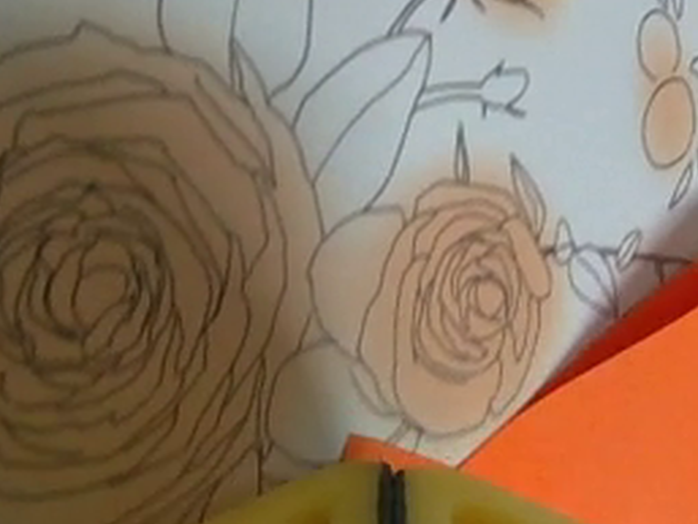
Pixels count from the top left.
[INFO] closest to lens, the spot at (473, 511) or the plane at (672, 433): spot at (473, 511)
[INFO] front-most of the spot at (357, 357), the spot at (658, 253): spot at (357, 357)
[INFO] the plane at (672, 433) ↔ the spot at (473, 511) distance (cm): 5.7
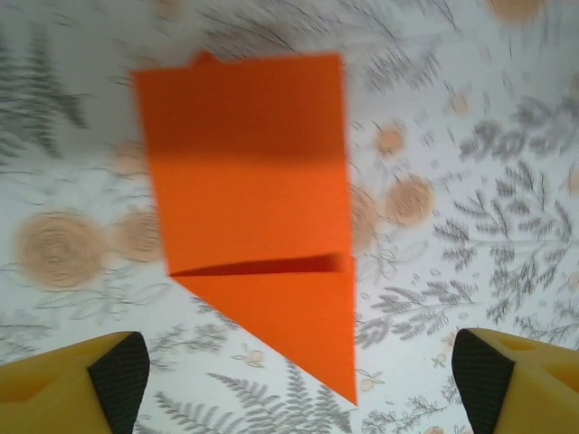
[INFO] closest to lens, the folded orange paper at (262, 244) or the spot at (65, 419): spot at (65, 419)
[INFO] the spot at (260, 78) ↔ the folded orange paper at (262, 244) distance (cm): 8.4
